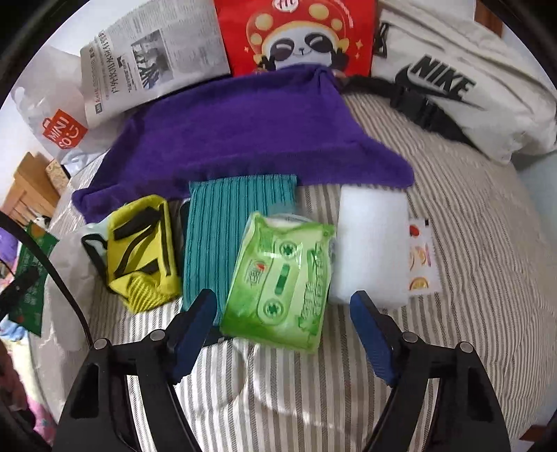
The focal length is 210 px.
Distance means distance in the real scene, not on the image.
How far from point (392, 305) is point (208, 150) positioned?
0.776ft

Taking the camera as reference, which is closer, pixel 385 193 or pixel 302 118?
pixel 385 193

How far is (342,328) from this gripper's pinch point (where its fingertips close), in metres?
0.05

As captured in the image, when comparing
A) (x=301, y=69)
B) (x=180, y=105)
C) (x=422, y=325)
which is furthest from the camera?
(x=180, y=105)

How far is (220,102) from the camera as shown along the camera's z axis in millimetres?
275

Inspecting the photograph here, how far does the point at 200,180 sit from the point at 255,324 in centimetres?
13.5

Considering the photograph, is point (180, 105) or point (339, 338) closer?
point (339, 338)

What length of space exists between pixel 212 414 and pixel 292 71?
402mm

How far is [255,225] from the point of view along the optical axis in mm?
121

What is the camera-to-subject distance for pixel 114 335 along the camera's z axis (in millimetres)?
140

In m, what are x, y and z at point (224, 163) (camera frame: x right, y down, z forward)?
(-0.049, -0.061, 0.167)

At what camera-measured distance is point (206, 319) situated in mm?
91

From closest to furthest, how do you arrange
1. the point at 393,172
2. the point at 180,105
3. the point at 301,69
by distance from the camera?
the point at 393,172, the point at 301,69, the point at 180,105

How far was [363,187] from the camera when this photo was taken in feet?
0.59

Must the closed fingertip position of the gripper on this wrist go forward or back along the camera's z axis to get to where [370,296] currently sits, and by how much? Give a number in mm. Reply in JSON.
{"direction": "back", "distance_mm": 19}

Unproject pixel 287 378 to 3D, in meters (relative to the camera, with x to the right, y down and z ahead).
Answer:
(0.003, 0.094, 0.119)

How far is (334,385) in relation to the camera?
0.371ft

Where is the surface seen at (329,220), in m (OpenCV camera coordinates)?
(0.037, -0.013, 0.169)

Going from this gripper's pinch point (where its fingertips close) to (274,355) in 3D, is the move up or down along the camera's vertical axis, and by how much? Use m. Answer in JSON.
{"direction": "down", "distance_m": 0.043}

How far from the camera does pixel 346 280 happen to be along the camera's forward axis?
11.5 cm

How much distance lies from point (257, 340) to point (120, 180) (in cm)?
28.0

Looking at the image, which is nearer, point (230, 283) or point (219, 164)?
point (230, 283)

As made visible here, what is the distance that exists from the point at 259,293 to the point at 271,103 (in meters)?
0.26

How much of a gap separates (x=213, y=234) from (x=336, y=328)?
108 millimetres

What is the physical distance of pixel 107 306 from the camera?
0.505 feet

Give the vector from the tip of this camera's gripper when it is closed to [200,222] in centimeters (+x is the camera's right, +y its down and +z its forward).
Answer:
(-6.3, -4.7, 2.3)

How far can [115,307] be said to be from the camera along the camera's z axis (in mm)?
153
